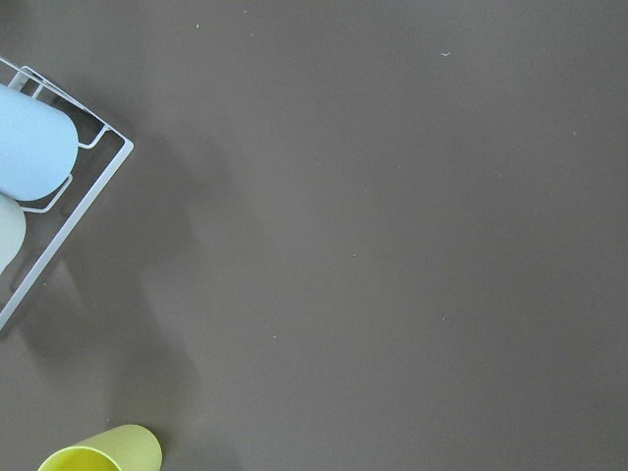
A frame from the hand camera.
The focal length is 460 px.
- Point (274,279) is how far from the camera (centimetres)?
= 40.9
- What is the Euclidean distance between point (274,279) and point (542,147) (centimetres)?
= 26.4
- Compute the depth of point (322,42) in camera coordinates. Report lengths in centimetres.
= 42.3
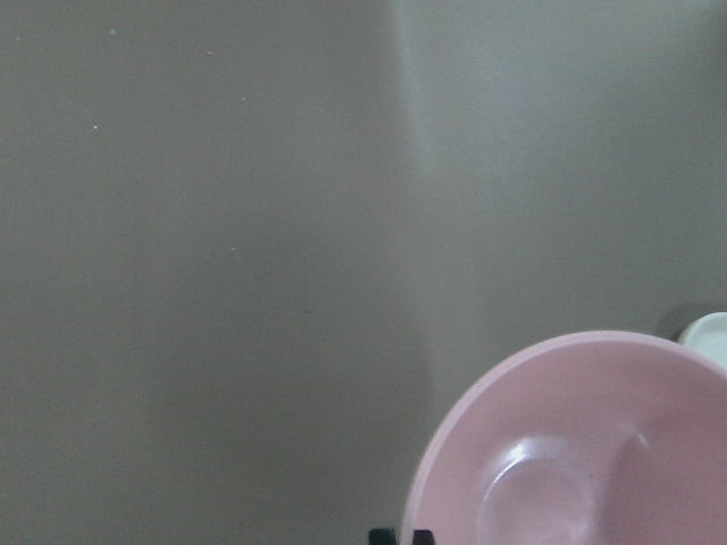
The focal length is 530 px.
- Point (441,344) is how far from the camera (centimetres)?
= 29.4
- What is the Euclidean distance between point (441,344) and point (111,492) (centimetres)?
= 17.8
- Compute the depth of point (235,94) in camera coordinates. Report lengths in centimetres.
= 30.7
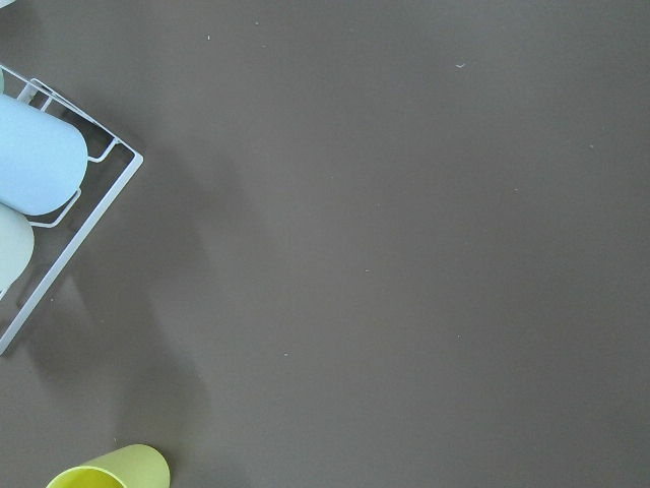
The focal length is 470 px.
- Point (152,214) is how far from the camera (centimetres)?
= 43.1
- What is the Euclidean distance between point (311,263) and point (401,102) (centimetres)?
= 16.5
- Compute the depth of point (316,460) in camera coordinates. Report lengths in centimetres.
= 40.0
